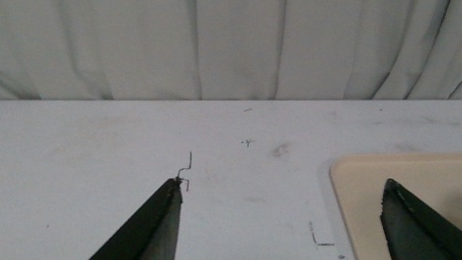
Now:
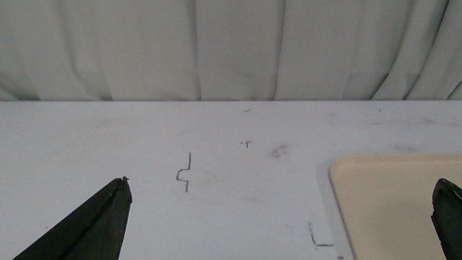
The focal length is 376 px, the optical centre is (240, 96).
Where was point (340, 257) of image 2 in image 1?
[341, 256]
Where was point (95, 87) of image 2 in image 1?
[96, 86]
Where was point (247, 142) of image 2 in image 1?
[248, 141]
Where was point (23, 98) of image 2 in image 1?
[24, 97]
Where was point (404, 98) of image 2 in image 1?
[405, 97]
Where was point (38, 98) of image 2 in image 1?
[39, 97]
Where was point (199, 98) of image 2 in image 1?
[200, 97]
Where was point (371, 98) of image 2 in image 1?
[372, 97]
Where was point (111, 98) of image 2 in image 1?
[112, 97]
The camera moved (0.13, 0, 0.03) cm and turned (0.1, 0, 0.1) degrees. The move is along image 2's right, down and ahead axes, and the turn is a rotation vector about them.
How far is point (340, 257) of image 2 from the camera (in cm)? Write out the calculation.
In image 1: (341, 256)
Lens distortion: small
With the camera's turn undone = (341, 256) rotated by (-0.1, 0, -0.1) degrees = (341, 257)
Parallax in x = 341 − 340 = 1 px, too small to triangulate
Depth ≈ 36.6 cm
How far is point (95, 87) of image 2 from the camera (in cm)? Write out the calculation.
In image 1: (96, 86)
Lens distortion: small
With the camera's turn undone = (96, 86) rotated by (-0.1, 0, -0.1) degrees = (96, 87)
Parallax in x = 96 − 95 = 1 px, too small to triangulate
Depth ≈ 59.5 cm
